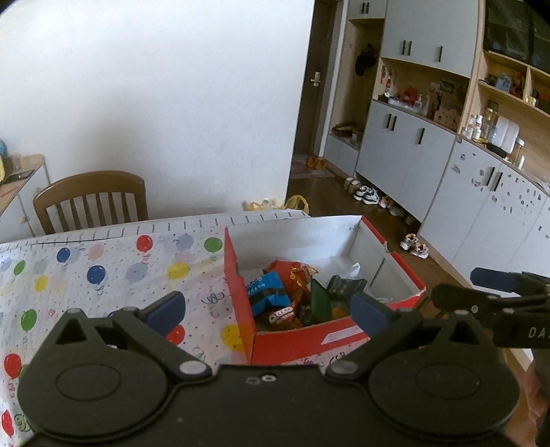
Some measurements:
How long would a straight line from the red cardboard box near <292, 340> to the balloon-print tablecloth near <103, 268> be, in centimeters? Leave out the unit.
39.8
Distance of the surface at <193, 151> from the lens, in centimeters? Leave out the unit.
112.6
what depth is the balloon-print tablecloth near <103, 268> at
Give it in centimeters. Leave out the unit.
43.8
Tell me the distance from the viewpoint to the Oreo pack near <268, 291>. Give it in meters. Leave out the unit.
0.368
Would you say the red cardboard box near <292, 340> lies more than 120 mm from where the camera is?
yes
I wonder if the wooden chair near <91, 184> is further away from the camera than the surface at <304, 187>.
no
